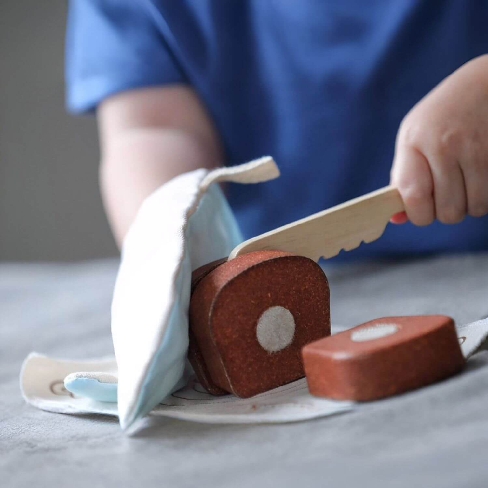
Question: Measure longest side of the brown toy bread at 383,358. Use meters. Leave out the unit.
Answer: 0.056

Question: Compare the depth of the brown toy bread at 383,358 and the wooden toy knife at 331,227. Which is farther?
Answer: wooden toy knife

